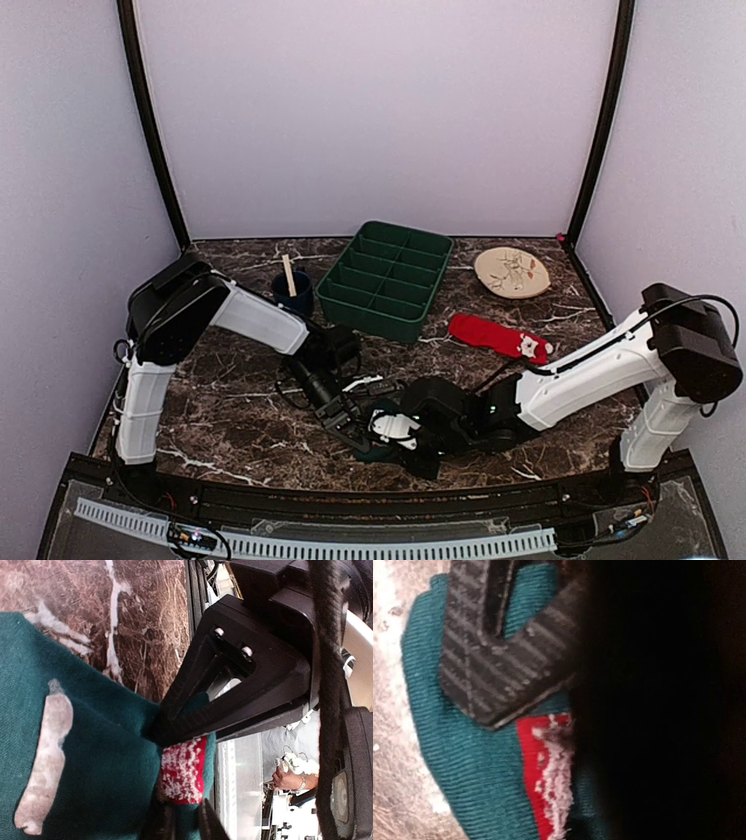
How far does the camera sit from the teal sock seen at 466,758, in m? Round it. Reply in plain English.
0.06 metres, roughly.
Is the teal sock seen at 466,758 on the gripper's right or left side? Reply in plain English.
Looks like left.
